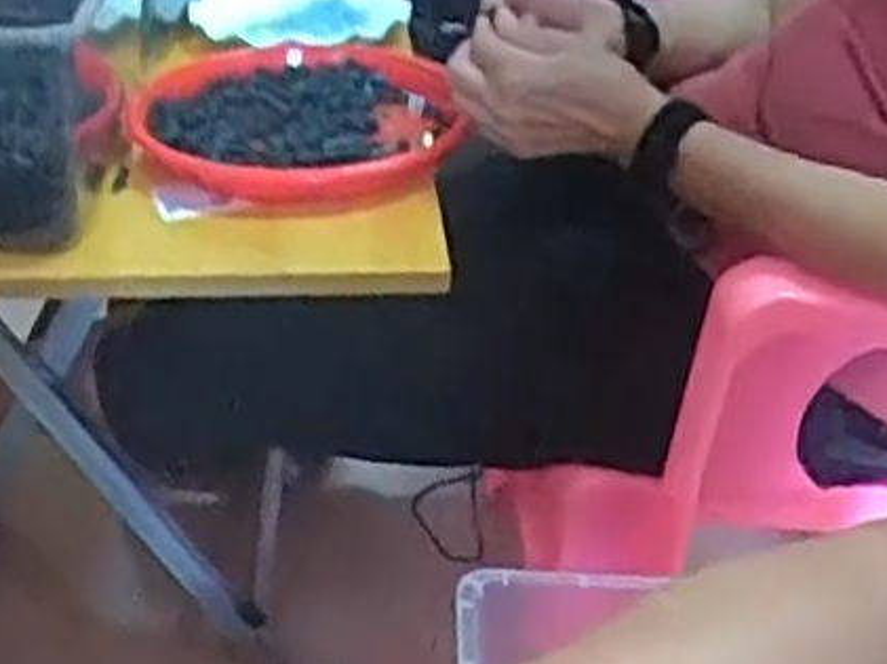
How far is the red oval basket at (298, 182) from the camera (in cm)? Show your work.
Opposite edges: (134, 143), (460, 111)
Real size ≈ 24.7 cm
Size in the image = sqrt((460 - 134)^2 + (143 - 111)^2) = 328 px
Focal length ≈ 1250 px
Distance from the camera = focal length * real size / size in the image = 1250 * 24.7 / 328 = 94.1 cm
